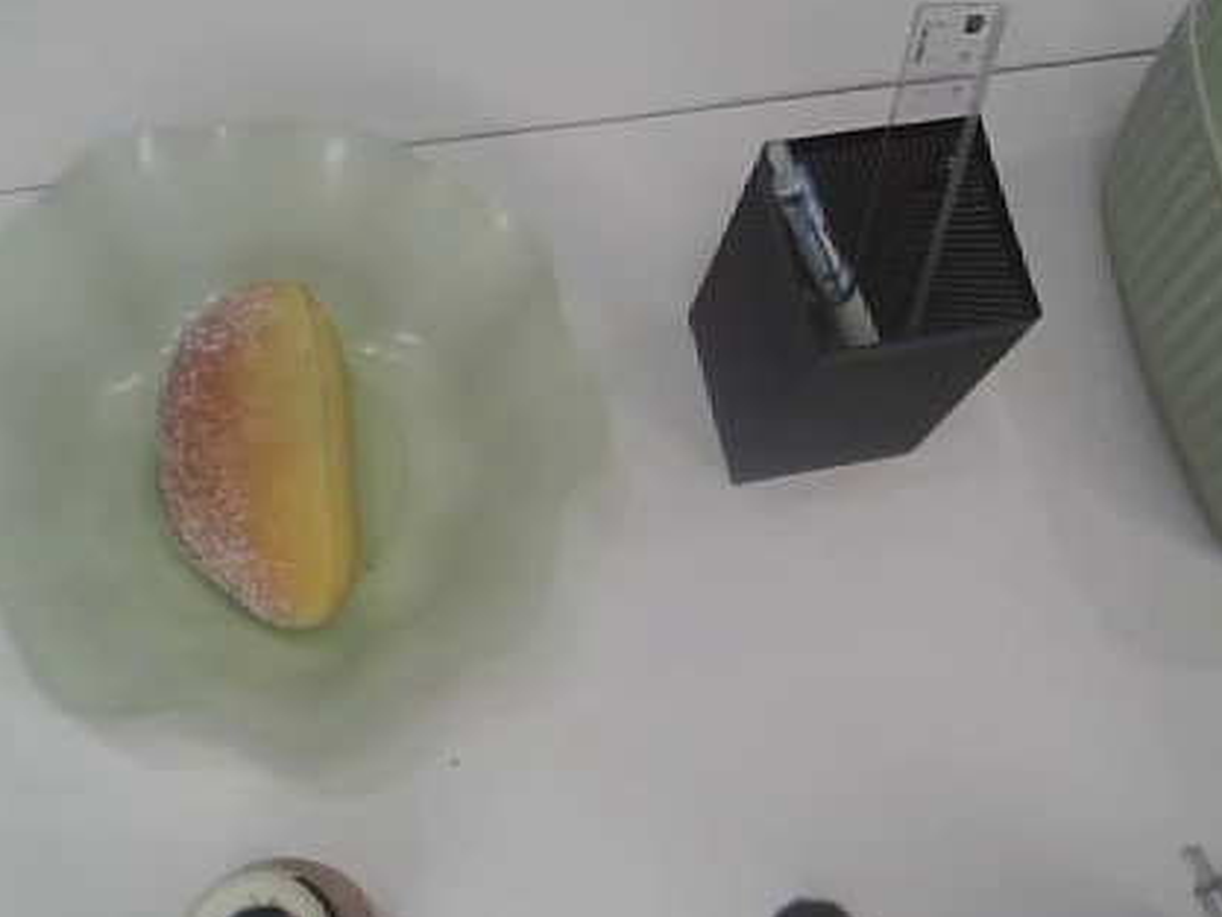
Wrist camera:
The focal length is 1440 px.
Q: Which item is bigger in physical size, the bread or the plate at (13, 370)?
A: the plate
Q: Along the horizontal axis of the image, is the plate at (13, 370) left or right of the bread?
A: left
